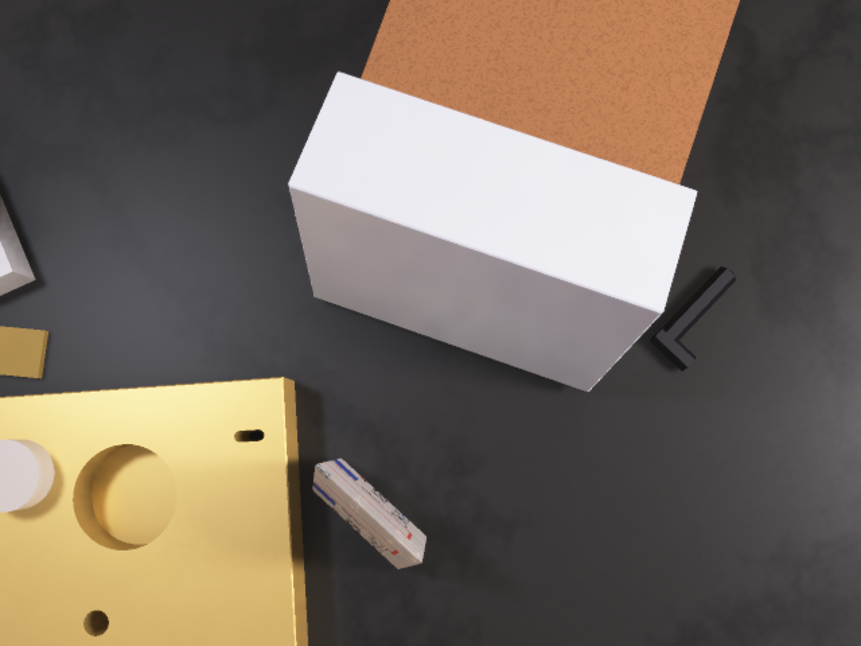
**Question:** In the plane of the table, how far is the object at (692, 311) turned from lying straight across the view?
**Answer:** 46 deg

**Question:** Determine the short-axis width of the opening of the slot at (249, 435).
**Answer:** 4 mm

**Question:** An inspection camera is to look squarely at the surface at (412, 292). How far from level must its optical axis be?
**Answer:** 11 deg

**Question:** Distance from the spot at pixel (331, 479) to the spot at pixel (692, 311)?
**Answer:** 158 mm

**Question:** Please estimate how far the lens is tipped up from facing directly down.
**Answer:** 7 deg

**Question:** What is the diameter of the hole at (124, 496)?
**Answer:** 38 mm

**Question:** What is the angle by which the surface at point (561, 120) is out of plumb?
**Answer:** 90 deg

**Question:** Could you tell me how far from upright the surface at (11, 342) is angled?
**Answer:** 90 deg

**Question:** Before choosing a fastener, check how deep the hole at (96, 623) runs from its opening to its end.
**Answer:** 17 mm

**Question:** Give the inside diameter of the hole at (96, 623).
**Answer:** 9 mm

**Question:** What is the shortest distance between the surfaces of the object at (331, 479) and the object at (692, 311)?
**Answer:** 115 mm

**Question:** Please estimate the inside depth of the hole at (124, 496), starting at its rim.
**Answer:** 18 mm

